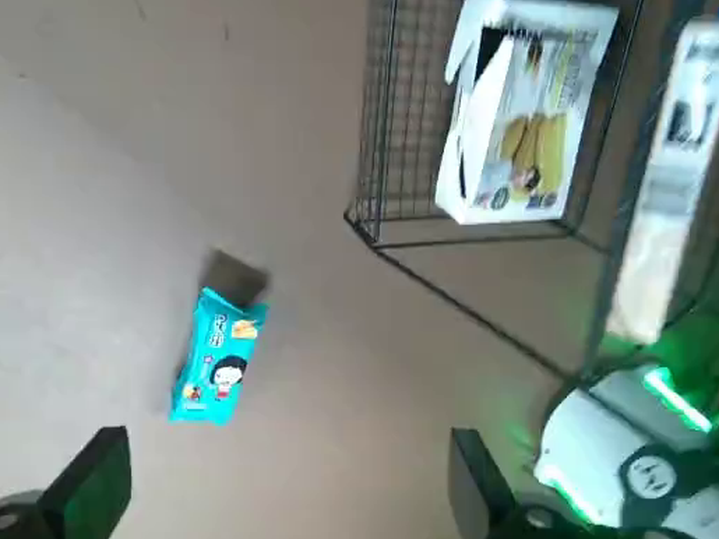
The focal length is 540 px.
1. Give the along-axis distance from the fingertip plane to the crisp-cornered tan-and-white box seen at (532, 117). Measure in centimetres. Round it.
Approx. 23 centimetres
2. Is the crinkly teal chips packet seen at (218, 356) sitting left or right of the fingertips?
Left
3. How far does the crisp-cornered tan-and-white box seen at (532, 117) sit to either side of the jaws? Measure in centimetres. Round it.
15 centimetres right
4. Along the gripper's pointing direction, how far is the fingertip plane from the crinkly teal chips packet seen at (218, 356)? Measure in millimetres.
Approx. 255 millimetres
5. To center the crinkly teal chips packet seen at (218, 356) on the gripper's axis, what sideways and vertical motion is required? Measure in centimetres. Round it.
7 centimetres left / 6 centimetres down
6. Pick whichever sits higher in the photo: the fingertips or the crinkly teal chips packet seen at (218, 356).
The crinkly teal chips packet seen at (218, 356)
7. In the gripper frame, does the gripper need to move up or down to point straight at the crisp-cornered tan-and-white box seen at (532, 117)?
Up
